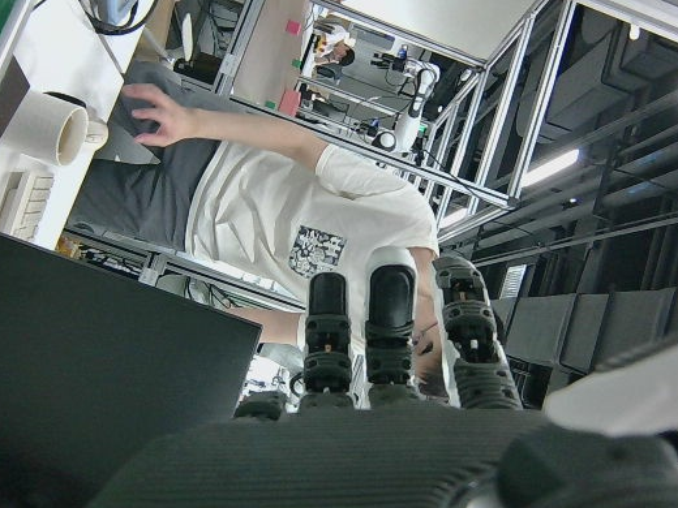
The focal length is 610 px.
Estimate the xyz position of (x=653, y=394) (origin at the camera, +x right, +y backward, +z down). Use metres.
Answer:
(0.050, -0.096, 0.022)

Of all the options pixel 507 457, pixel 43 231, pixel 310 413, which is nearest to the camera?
pixel 507 457

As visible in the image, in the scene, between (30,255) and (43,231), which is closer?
(30,255)

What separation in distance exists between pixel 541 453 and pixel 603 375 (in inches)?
1.14

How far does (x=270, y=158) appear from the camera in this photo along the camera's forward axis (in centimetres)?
142.8

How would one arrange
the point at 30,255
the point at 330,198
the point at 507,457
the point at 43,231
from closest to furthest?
the point at 507,457
the point at 30,255
the point at 43,231
the point at 330,198

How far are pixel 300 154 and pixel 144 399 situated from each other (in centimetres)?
85.5

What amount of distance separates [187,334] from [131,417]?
0.102 meters

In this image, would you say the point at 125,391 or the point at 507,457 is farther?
the point at 125,391

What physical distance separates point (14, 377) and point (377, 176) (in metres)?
0.928

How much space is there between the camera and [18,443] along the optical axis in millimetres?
590

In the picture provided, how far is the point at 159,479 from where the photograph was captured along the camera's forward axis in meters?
0.089

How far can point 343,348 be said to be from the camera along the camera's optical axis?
225mm

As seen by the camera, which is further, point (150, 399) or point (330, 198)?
point (330, 198)

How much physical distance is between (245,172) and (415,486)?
4.461ft

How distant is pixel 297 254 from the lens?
137.6cm

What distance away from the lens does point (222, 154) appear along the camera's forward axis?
1.408 m

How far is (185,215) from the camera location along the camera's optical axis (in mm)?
1434

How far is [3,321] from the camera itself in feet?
1.840

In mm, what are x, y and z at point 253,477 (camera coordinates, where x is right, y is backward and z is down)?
(-13, -89, 33)

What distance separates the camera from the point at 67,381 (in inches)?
22.50

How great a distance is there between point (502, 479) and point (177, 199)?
1.409 metres

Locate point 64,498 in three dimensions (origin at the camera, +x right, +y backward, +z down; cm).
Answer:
(-27.3, -60.2, 24.3)
